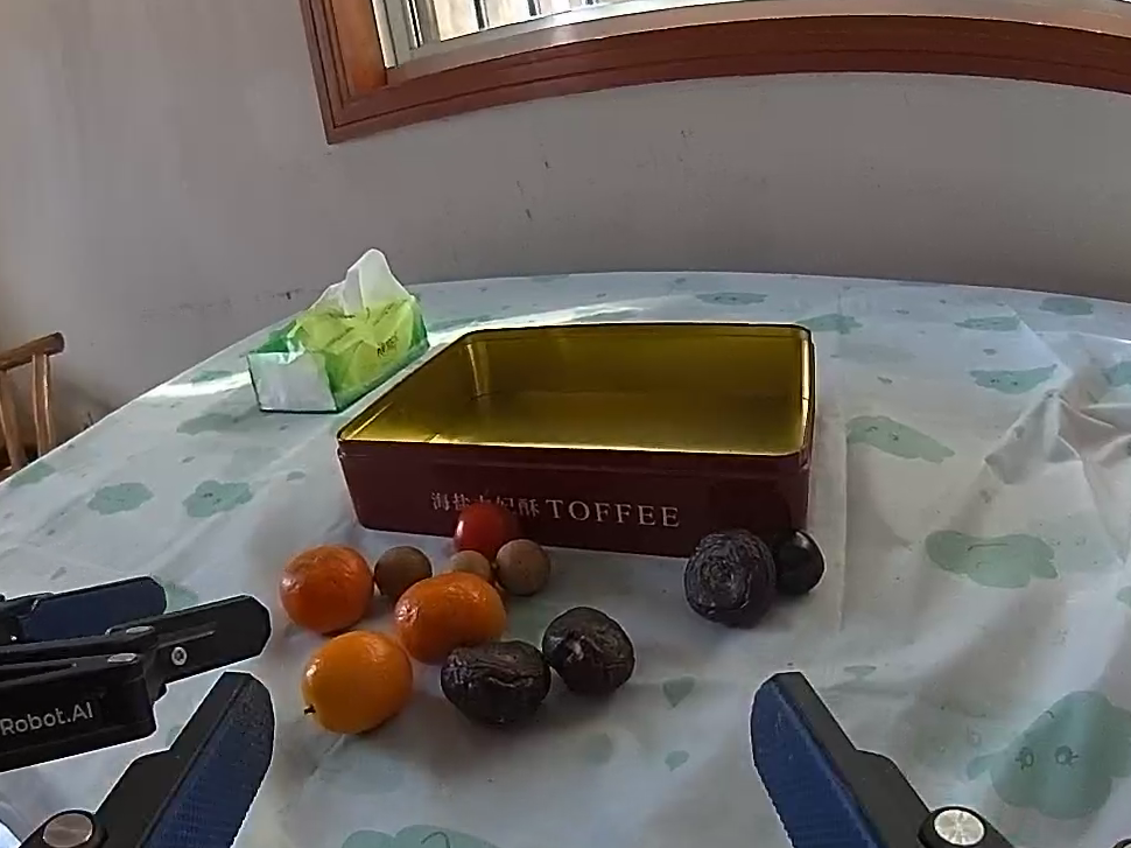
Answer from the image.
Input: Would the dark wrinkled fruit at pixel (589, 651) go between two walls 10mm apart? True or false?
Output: false
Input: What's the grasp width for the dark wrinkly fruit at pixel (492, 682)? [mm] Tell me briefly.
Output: My estimate is 37mm.
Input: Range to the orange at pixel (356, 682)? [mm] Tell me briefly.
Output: 240mm, roughly.
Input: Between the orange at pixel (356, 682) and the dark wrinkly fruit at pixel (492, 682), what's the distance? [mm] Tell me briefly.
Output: The distance is about 48mm.
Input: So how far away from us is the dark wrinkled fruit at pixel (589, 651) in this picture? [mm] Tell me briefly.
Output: Maybe 241mm.
